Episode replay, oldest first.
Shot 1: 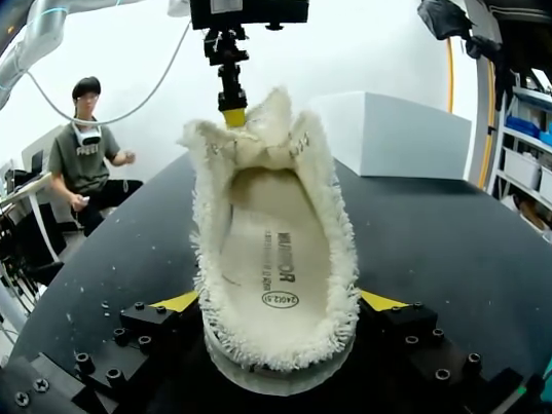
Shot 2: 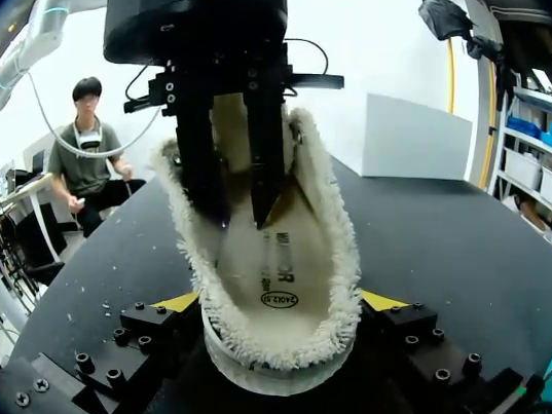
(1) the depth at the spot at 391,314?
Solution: Maybe 7.0 cm.
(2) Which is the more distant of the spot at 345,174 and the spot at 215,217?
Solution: I think the spot at 345,174.
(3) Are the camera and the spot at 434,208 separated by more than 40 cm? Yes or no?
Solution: No.
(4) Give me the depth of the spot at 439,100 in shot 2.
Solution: Somewhere near 131.7 cm.
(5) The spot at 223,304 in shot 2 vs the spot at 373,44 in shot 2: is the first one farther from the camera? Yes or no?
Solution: No.
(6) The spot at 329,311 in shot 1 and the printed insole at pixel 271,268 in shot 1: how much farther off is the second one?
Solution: The printed insole at pixel 271,268 in shot 1 sits 4.1 cm further back.
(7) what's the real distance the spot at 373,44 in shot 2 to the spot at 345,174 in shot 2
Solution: Looks like 156.1 cm.
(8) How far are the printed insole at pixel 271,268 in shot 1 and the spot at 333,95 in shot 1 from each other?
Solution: Close to 42.5 cm.
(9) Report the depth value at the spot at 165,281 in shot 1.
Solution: Depth: 13.6 cm.
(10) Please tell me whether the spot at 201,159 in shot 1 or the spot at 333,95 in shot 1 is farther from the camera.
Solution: The spot at 333,95 in shot 1, it's more distant.
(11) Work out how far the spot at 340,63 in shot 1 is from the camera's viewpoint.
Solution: Approximately 122.3 cm.
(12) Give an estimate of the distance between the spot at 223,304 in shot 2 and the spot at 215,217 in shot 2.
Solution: About 8.2 cm apart.
